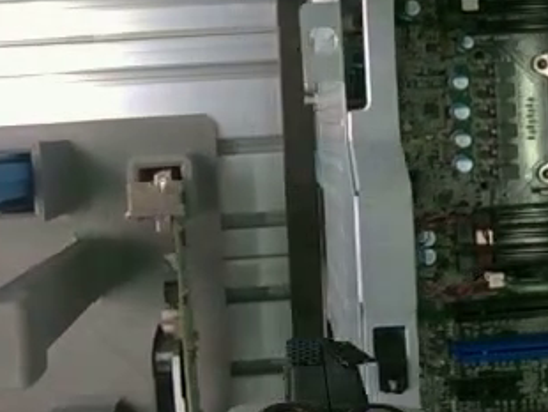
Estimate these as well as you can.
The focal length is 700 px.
I need to know: is the spot at pixel (522, 59) over 200 millimeters from the camera?
yep
I need to know: is the spot at pixel (522, 333) over 200 millimeters from the camera?
yep
I need to know: is the spot at pixel (361, 11) over 400 millimeters from the camera?
nope
I need to know: is the spot at pixel (76, 359) over 700 millimeters from the camera?
nope
I need to know: is the spot at pixel (476, 411) over 700 millimeters from the camera?
nope
I need to know: is the spot at pixel (179, 45) over 190 millimeters from the camera?
yep
What distance is there between the spot at pixel (76, 359) and the spot at pixel (476, 411)? Answer in mm. Digits only.
209
